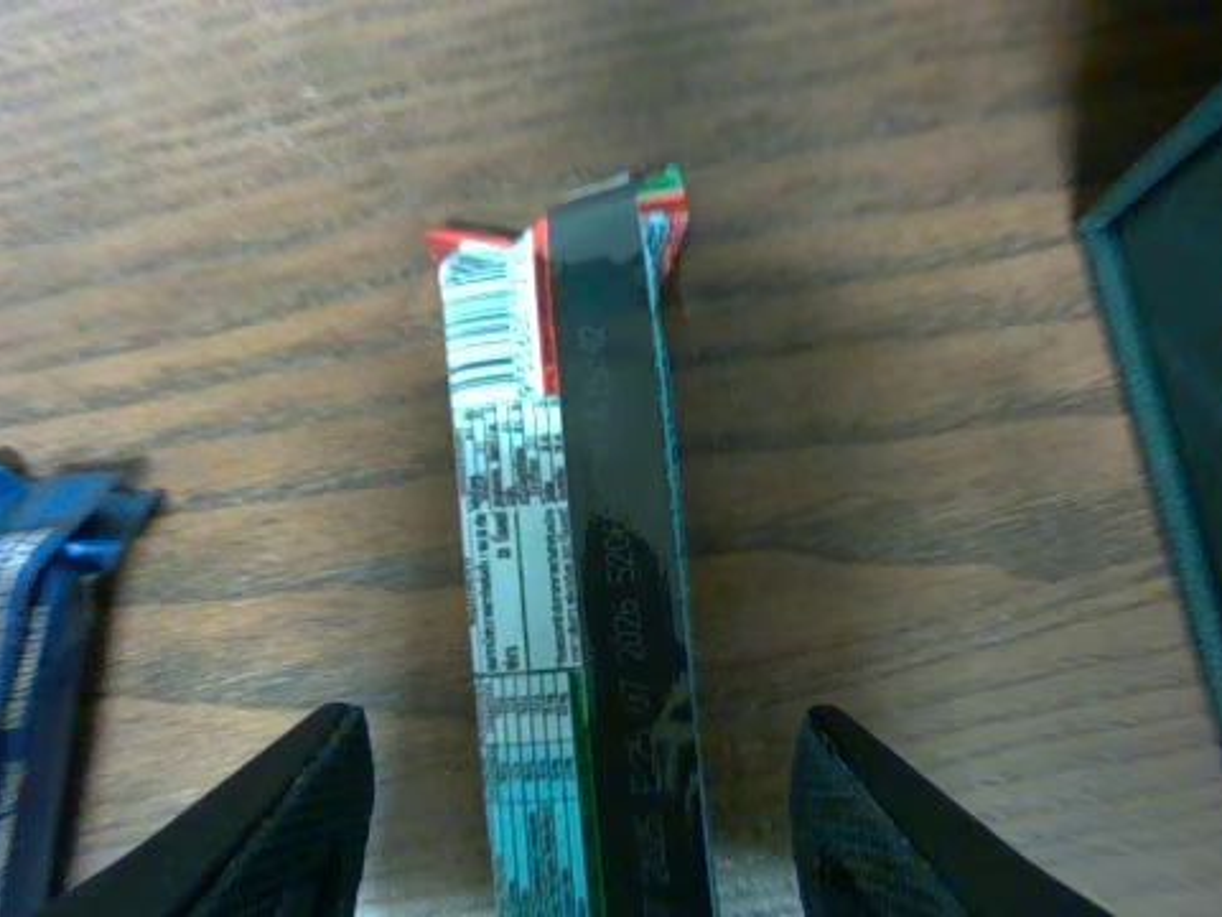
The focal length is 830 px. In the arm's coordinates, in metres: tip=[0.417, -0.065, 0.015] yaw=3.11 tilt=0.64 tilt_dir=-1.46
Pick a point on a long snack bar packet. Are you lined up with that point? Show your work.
Long snack bar packet: at (553, 289)
Going straight down, the gripper lands at: (570, 746)
Error right in the image ~ -0.003 m
Error up in the image ~ 0.058 m
Image right, in the arm's axes = (cos(yaw), sin(yaw)) = (cos(3.11), sin(3.11)) = (-1.000, 0.032)
Image up, in the arm's axes = (-sin(yaw), cos(yaw)) = (-0.032, -1.000)
Move = error right * image right + error up * image up = -0.003 * (-1.000, 0.032) + 0.058 * (-0.032, -1.000) = (0.001, -0.058) m
Goal = tip + move = (0.417, -0.065) + (0.001, -0.058) = (0.418, -0.123) m
Distance to move = sqrt(0.001**2 + (-0.058)**2) = 0.058 m
Lined up (within 0.02 m)? 0.058 >= 0.02, so no
